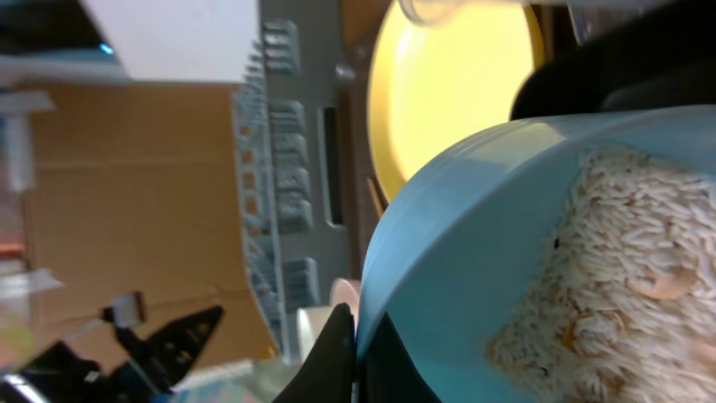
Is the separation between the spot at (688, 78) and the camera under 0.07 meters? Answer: no
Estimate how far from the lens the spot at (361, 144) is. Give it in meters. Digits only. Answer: 0.408
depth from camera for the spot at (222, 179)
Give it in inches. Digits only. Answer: 41.1
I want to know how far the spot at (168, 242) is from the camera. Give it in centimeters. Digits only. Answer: 99.5
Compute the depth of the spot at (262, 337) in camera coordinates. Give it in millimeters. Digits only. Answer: 1057
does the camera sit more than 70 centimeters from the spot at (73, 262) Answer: yes
